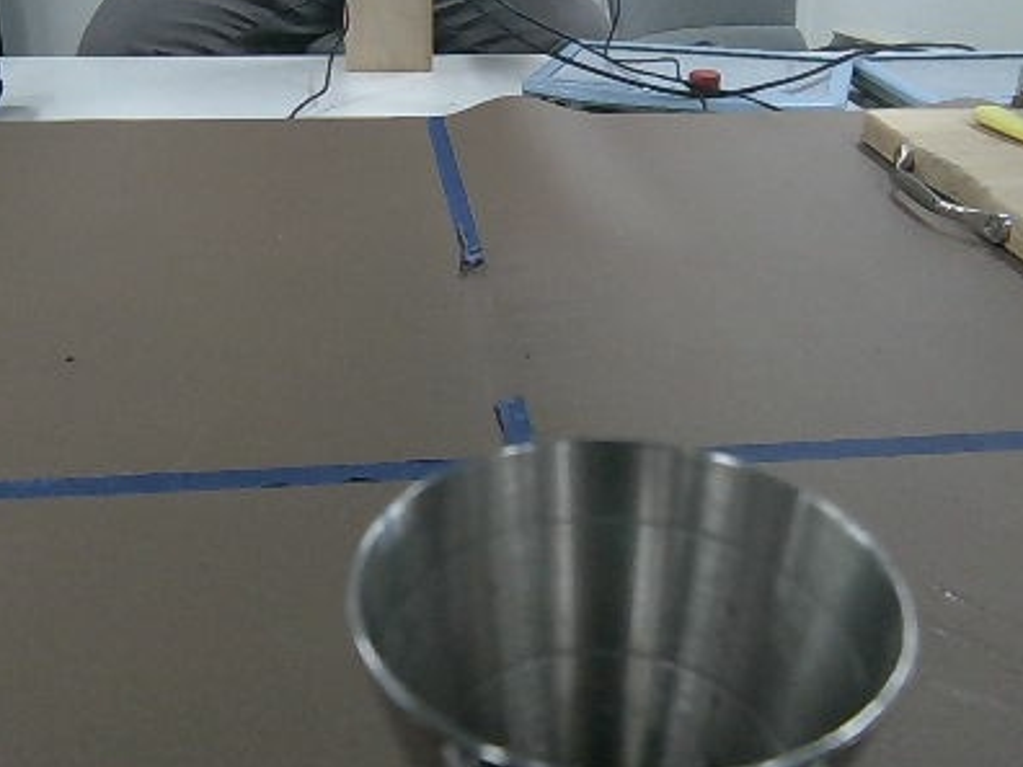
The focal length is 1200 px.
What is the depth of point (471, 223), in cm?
54.2
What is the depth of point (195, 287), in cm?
46.7
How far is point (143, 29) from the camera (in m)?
1.408
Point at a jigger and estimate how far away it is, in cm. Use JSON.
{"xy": [631, 646], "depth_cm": 13.0}
